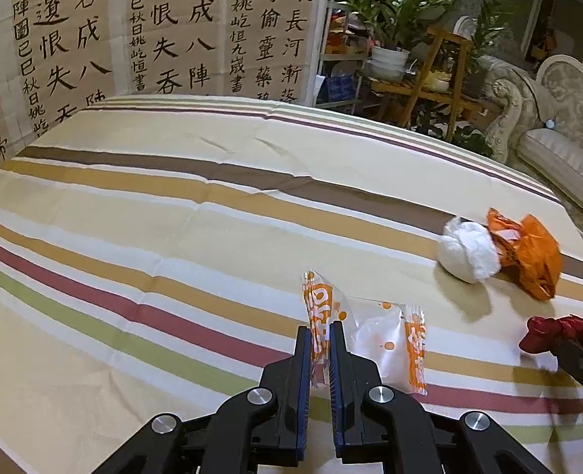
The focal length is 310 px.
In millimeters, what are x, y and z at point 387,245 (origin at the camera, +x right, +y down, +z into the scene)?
(70, 5, 219)

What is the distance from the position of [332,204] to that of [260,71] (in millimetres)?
835

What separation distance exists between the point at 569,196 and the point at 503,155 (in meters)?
0.42

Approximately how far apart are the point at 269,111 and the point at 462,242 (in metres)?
0.30

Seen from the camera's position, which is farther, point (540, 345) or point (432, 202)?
point (432, 202)

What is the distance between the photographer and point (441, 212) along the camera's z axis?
256 mm

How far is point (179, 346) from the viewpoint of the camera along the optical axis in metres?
0.15

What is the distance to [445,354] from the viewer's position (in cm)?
15.7

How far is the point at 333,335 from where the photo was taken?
0.11m

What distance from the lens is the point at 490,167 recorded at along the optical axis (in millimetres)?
344

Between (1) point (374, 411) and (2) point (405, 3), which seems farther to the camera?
(2) point (405, 3)

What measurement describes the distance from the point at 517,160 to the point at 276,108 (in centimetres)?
151.0

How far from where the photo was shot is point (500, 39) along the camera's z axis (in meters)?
2.34

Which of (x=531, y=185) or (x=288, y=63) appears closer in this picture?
(x=531, y=185)

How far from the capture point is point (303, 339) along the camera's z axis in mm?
106

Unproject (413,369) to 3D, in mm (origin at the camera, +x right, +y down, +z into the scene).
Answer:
(55, 60, 123)

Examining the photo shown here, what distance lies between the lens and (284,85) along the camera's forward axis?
974 mm
